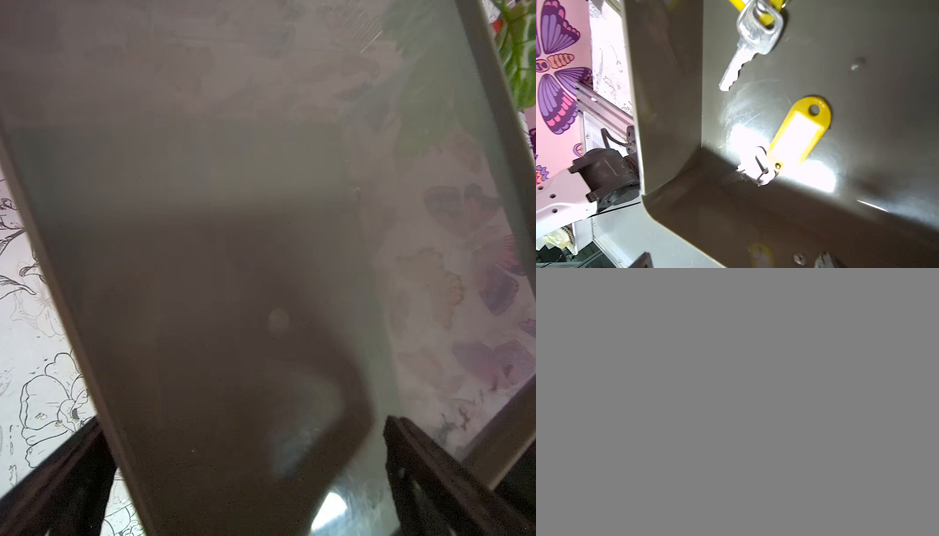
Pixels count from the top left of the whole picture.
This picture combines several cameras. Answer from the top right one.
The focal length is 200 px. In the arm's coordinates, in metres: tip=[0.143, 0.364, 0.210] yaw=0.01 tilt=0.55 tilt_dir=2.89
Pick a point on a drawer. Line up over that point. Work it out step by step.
Drawer: pixel (915, 107)
Going straight down, the gripper lands at: (775, 209)
Error right in the image ≈ 0.060 m
Error up in the image ≈ 0.068 m
Image right, in the arm's axes = (cos(yaw), sin(yaw)) = (cos(0.01), sin(0.01)) = (1.000, 0.010)
Image up, in the arm's axes = (-sin(yaw), cos(yaw)) = (-0.010, 1.000)
Move = error right × image right + error up × image up = 0.060 × (1.000, 0.010) + 0.068 × (-0.010, 1.000) = (0.059, 0.069) m
New position = tip + move = (0.143, 0.364) + (0.059, 0.069) = (0.202, 0.433) m
Distance to move = √(0.059² + 0.069²) = 0.091 m
Lined up before the move (within 0.02 m)? 0.091 ≥ 0.02, so no
